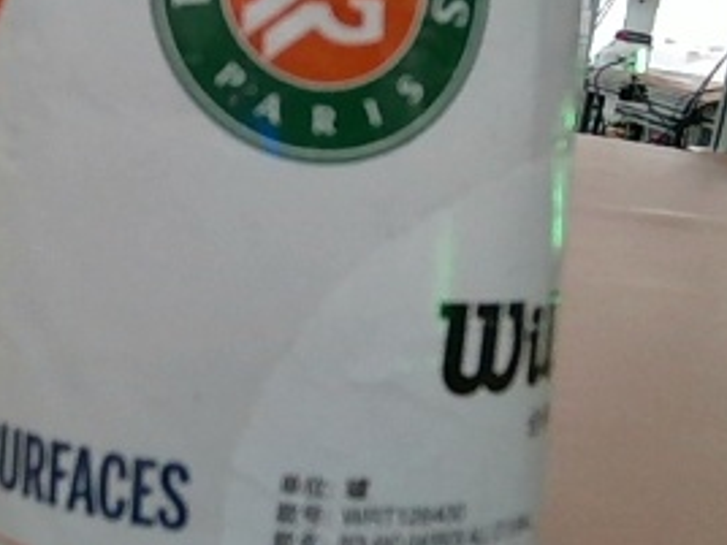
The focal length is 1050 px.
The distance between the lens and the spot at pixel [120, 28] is 8.8 cm.
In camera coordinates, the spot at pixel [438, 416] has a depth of 9.8 cm.
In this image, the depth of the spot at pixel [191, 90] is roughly 8.9 cm.
